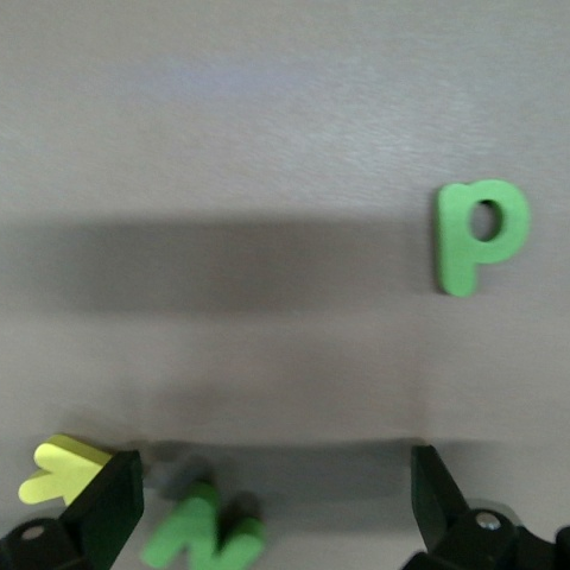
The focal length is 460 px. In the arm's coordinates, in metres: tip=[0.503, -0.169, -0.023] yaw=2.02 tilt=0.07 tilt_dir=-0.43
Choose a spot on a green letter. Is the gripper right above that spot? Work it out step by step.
Green letter: pixel (206, 532)
Where the gripper would land: (277, 454)
Offset right in the picture: about -0.020 m
Offset up in the picture: about -0.015 m
Picture right, in the arm's axes = (cos(yaw), sin(yaw)) = (cos(2.02), sin(2.02)) = (-0.434, 0.901)
Picture up, in the arm's axes = (-sin(yaw), cos(yaw)) = (-0.901, -0.434)
Move = offset right * picture right + offset up * picture up = -0.020 * (-0.434, 0.901) + (-0.015) * (-0.901, -0.434) = (0.022, -0.012) m
Target = tip + move = (0.503, -0.169) + (0.022, -0.012) = (0.525, -0.181) m
Distance to move = sqrt(0.022^2 + (-0.012)^2) = 0.025 m
Lined up (within 0.02 m)? 0.025 >= 0.02, so no
